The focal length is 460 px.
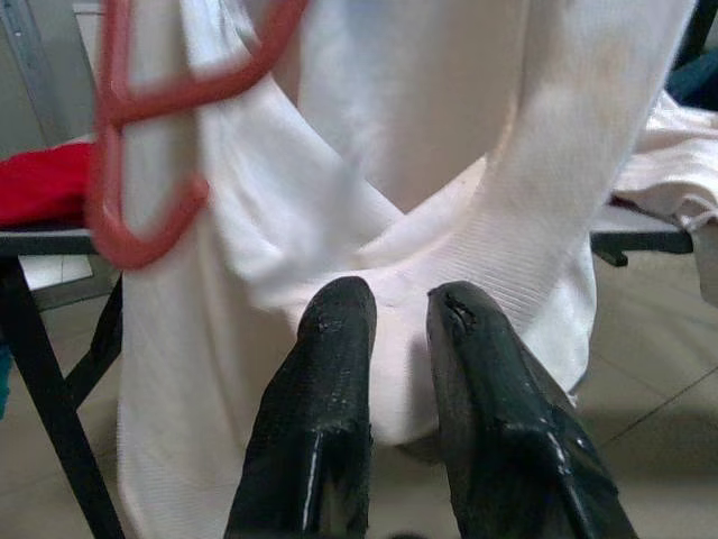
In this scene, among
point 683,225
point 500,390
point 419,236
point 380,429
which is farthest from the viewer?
point 683,225

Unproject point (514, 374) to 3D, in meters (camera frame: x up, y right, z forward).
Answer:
(-0.015, 0.022, 0.065)

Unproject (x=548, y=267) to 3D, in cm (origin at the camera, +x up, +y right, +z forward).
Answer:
(0.1, 4.9, 11.7)

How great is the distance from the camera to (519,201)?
0.120m

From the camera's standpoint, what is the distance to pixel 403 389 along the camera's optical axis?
0.099 meters

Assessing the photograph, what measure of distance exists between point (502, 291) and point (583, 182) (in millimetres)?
35

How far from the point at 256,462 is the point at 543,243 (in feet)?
0.293

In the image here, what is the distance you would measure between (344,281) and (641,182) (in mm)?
339

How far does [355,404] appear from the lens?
63mm

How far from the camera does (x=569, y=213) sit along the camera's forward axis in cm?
11.6

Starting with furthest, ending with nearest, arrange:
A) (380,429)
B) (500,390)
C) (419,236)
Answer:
(419,236)
(380,429)
(500,390)

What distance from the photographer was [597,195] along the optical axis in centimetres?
11.5

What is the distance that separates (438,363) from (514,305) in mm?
42

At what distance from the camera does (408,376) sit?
0.100m

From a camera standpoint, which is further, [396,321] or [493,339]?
[396,321]

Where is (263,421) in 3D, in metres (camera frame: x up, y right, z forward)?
(-0.022, -0.014, 0.065)

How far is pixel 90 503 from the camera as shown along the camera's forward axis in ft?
1.937

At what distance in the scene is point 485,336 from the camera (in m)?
0.072

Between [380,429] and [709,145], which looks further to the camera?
[709,145]

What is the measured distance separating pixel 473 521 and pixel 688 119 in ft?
1.370

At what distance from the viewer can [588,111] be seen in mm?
111

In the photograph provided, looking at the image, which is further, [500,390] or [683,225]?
[683,225]

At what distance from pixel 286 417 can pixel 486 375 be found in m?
0.029
